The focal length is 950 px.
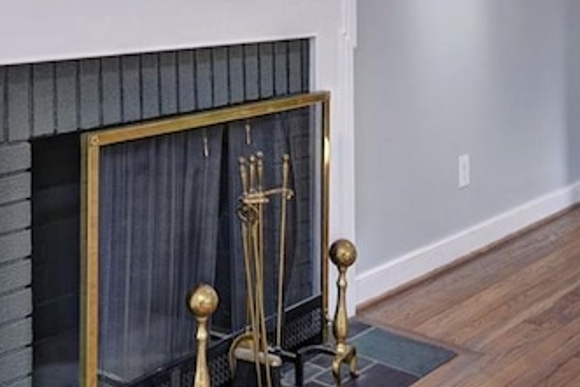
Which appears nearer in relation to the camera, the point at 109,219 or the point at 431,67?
the point at 109,219

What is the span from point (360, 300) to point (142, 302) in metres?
1.03

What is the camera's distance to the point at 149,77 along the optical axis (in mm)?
2020

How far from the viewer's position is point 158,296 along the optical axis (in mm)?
2060

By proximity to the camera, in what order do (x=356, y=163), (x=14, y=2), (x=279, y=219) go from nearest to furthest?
(x=14, y=2)
(x=279, y=219)
(x=356, y=163)

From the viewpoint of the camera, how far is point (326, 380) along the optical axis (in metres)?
2.38

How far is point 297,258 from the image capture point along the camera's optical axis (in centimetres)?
247

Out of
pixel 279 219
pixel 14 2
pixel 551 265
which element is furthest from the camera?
pixel 551 265

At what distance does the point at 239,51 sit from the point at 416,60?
36.6 inches

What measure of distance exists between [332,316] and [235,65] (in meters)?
0.80

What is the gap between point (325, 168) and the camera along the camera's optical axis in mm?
2534

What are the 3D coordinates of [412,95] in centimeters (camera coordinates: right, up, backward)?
(39, 31, -305)

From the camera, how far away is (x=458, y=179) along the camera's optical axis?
11.0ft

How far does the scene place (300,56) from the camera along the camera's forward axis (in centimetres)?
252

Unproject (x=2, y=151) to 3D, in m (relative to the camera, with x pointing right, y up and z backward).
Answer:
(-0.54, 0.08, -1.75)

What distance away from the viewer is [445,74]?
3227 millimetres

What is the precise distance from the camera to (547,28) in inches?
155

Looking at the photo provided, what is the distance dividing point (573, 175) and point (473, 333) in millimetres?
1778

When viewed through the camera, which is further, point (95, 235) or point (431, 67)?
point (431, 67)

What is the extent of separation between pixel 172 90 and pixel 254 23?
0.33 m

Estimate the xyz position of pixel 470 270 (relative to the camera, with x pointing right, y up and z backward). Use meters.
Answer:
(0.61, -0.26, -3.32)

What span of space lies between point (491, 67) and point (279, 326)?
5.15ft

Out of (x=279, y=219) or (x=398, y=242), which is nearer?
(x=279, y=219)
